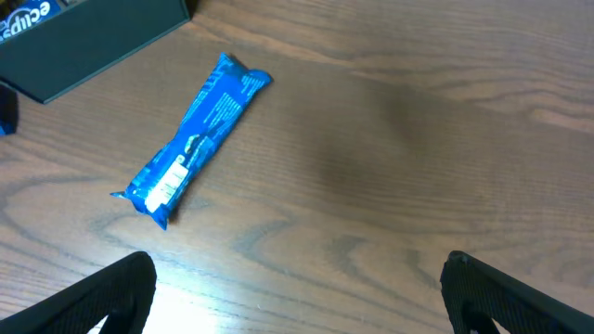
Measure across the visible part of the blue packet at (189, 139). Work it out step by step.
True span ≈ 16.7 cm
Endpoints: (139, 210), (242, 65)
Span in the image = sqrt((242 - 139)^2 + (210 - 65)^2) = 178 px
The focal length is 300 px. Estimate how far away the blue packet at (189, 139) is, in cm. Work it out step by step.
Depth = focal length * true span / span in the image = 300 * 16.7 / 178 = 28.1 cm
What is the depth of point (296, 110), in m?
0.33
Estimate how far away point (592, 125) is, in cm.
36.3
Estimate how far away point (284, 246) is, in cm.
30.0
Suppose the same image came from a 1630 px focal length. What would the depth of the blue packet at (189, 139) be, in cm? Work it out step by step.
Depth = focal length * true span / span in the image = 1630 * 16.7 / 178 = 152.9 cm
